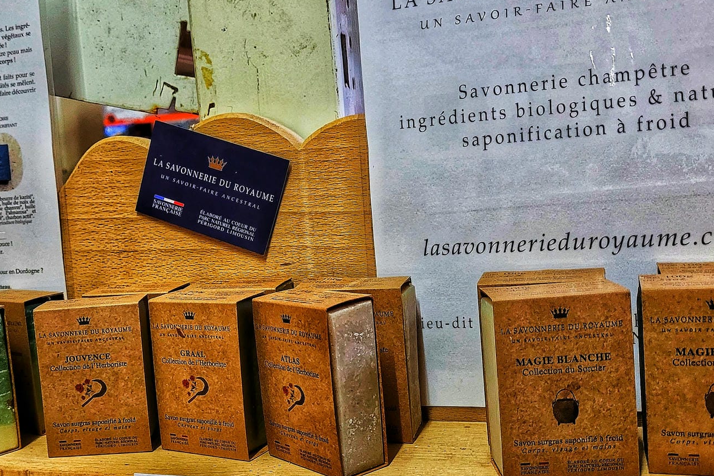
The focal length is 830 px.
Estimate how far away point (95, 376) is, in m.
0.43
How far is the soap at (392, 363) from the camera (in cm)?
43.2
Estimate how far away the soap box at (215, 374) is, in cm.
43.2
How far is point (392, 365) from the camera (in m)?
0.42
